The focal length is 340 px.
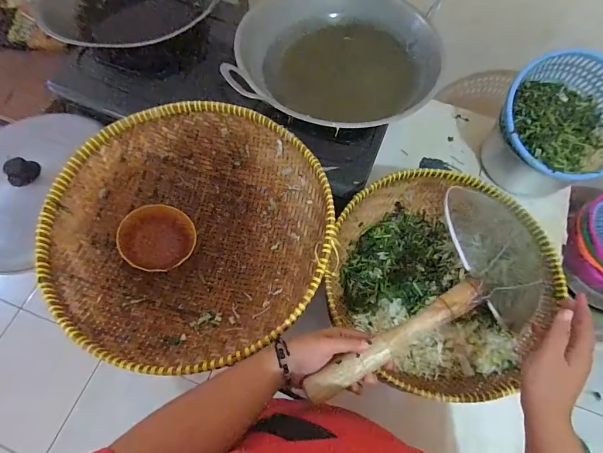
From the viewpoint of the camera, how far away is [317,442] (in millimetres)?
323

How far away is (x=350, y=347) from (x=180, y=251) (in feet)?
1.184

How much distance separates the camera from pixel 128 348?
1.670 ft

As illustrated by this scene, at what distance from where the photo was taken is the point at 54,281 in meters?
0.526

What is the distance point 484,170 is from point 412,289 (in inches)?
17.08

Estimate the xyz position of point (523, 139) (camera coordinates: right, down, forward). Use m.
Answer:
(0.461, -0.180, 0.702)

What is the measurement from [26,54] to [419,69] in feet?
3.592

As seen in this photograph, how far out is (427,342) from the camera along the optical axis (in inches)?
21.31

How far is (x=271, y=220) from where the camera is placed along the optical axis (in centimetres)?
64.6

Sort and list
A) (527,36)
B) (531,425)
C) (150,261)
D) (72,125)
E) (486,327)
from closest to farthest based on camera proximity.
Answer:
(531,425), (486,327), (150,261), (72,125), (527,36)

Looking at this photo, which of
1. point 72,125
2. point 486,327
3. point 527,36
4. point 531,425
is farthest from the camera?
point 527,36

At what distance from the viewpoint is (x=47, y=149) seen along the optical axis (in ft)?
2.511

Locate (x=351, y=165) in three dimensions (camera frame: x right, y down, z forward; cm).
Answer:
(9.9, -11.8, 66.5)

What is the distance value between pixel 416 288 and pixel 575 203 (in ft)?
3.650

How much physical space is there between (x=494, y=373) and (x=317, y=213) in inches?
14.52

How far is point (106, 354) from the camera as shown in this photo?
0.466 m

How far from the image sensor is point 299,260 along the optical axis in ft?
1.925

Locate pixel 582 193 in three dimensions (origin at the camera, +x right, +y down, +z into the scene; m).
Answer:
(1.074, -0.125, 1.290)

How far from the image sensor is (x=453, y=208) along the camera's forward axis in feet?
2.084

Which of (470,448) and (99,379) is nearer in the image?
(470,448)

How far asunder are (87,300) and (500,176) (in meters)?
0.918

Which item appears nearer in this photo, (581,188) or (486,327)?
(486,327)
